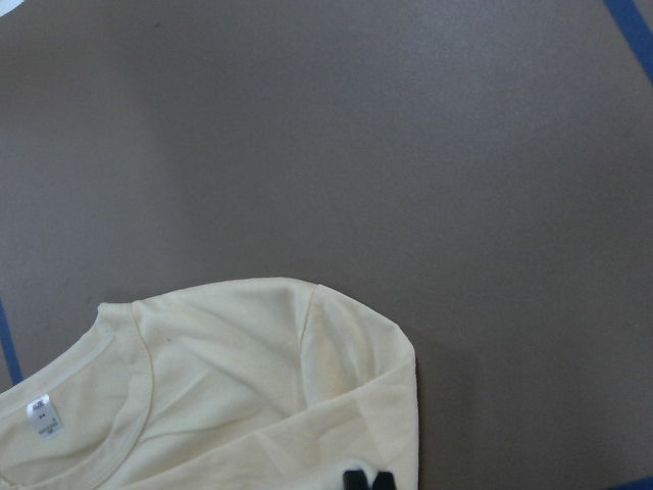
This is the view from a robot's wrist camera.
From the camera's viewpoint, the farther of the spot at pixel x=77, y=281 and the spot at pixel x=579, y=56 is the spot at pixel x=77, y=281.
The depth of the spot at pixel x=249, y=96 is 26.6cm.
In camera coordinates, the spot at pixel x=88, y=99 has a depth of 30.3cm.
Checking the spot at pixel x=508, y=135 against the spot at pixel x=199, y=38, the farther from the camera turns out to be the spot at pixel x=199, y=38.
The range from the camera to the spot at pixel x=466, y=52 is 23.1cm.
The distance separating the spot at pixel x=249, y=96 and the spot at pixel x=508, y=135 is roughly 14.0cm.
